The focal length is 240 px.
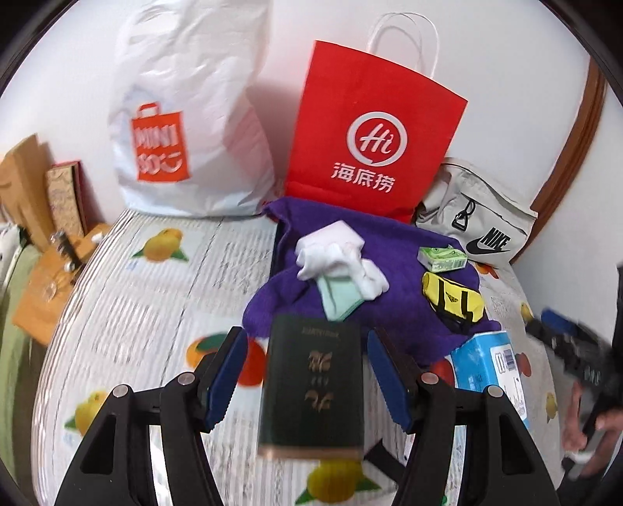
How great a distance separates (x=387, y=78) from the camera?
218mm

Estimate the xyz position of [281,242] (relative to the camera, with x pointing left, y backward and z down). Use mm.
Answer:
(32, -291, -35)

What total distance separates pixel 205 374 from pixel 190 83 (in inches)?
10.06

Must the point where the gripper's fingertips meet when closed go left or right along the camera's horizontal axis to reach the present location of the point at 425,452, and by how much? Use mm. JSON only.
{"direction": "right", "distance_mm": 31}

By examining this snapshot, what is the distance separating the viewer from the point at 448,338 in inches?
9.77

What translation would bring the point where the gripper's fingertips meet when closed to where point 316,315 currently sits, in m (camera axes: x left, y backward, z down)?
(-0.010, -0.133, 0.015)

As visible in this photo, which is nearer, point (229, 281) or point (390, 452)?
point (390, 452)

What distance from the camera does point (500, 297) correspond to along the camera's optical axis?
1.289ft

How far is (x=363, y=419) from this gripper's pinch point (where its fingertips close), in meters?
0.09

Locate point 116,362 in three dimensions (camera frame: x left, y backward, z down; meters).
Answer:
(0.201, -0.177, 0.096)

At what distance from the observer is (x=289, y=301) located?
10.39 inches

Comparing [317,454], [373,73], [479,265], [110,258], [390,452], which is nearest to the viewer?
[317,454]

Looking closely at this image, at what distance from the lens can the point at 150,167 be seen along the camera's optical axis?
22.7cm

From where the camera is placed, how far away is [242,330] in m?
0.11

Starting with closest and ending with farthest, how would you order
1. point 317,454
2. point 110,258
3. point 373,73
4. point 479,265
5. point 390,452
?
point 317,454 < point 390,452 < point 373,73 < point 110,258 < point 479,265

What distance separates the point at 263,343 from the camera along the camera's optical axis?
9.43 inches

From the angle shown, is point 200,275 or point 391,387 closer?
point 391,387

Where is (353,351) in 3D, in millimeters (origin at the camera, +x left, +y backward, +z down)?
(-38, -190, 68)

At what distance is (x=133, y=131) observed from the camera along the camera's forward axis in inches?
7.66

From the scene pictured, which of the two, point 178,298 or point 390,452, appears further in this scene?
point 178,298

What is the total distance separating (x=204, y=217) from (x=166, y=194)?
77 millimetres

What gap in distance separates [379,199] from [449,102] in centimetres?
19.9

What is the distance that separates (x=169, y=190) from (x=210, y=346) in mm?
200

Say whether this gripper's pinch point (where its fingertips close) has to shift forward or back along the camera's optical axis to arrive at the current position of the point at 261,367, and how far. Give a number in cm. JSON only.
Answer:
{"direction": "forward", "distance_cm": 9.2}

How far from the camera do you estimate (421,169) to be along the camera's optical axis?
1.031 feet

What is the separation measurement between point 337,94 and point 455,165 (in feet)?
0.80

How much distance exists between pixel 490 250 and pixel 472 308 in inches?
7.82
